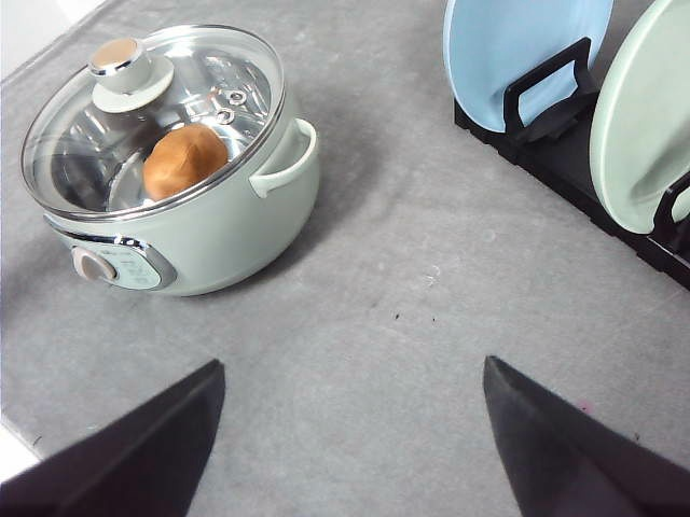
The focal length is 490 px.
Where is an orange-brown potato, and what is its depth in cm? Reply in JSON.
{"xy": [190, 153], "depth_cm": 45.0}
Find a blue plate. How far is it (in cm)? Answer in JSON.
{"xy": [497, 40], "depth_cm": 46.9}
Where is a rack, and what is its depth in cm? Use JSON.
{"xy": [550, 148], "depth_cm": 49.6}
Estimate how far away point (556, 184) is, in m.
0.467
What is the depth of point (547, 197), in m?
0.473
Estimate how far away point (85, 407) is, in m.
0.436
